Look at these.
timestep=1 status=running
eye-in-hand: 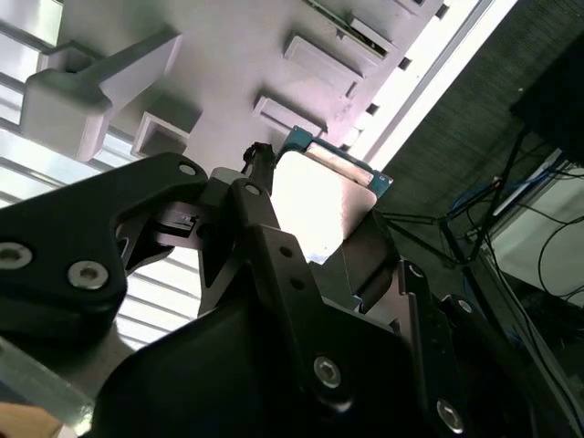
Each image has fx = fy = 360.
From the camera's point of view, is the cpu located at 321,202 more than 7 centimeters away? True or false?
True.
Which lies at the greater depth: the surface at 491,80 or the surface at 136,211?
The surface at 491,80.
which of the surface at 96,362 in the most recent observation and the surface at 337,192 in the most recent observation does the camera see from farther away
The surface at 337,192 in the most recent observation.
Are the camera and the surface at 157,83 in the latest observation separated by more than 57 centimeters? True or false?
False.
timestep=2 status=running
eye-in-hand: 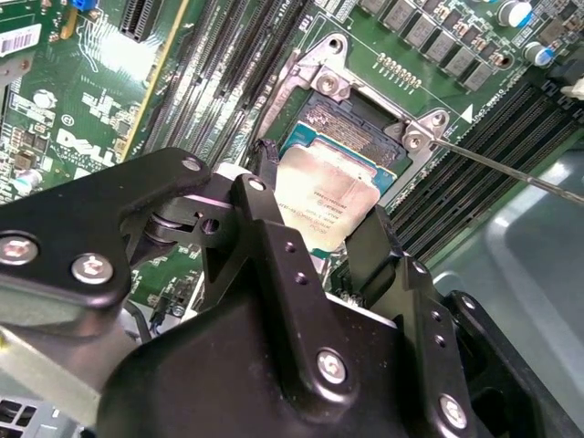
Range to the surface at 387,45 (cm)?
14.2 centimeters.
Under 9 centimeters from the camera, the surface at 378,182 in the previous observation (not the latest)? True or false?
False.
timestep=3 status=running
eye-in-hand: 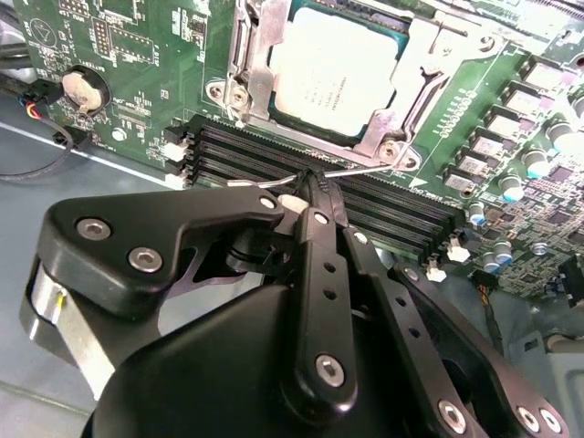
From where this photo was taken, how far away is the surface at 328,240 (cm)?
11.5 centimeters.
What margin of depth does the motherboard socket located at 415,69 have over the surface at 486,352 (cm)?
3.5 centimeters.
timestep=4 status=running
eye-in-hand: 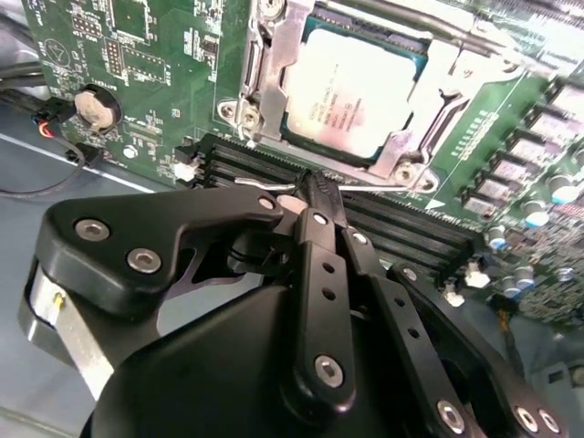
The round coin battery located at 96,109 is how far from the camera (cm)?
17.5 centimeters.
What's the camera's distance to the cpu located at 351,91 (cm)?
13.3 centimeters.
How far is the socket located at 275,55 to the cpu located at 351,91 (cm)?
3.1 centimeters.
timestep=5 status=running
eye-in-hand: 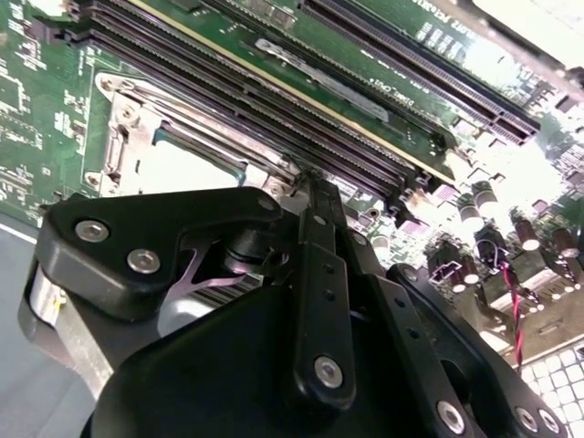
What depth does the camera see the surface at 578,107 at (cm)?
12.2 centimeters.
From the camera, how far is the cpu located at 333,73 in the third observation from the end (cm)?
13.8 centimeters.
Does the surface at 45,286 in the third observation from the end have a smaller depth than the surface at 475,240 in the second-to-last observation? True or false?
True.
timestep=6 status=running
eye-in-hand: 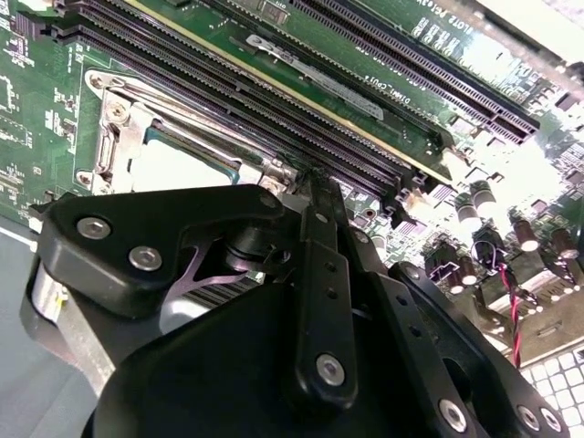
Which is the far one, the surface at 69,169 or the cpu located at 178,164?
The surface at 69,169.
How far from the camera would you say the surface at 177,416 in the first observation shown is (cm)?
5.5 centimeters.
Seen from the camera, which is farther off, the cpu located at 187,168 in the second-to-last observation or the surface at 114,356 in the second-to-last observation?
The cpu located at 187,168 in the second-to-last observation.
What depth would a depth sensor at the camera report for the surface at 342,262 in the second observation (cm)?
20.8 centimeters.
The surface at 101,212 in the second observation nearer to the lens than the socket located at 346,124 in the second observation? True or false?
True.
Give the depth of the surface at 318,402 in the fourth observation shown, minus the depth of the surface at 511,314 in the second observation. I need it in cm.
-10.0 centimeters.
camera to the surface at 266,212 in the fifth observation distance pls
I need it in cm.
11.2 centimeters.
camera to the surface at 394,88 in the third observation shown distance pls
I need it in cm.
13.9 centimeters.
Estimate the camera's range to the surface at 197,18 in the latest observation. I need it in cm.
10.3 centimeters.
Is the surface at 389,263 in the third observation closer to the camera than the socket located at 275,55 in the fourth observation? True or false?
False.
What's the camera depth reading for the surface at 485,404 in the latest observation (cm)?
8.7 centimeters.
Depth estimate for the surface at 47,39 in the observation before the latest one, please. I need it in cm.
12.1 centimeters.
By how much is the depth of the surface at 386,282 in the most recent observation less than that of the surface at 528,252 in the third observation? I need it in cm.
8.8 centimeters.
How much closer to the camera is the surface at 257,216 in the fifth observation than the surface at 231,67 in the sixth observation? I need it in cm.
2.6 centimeters.
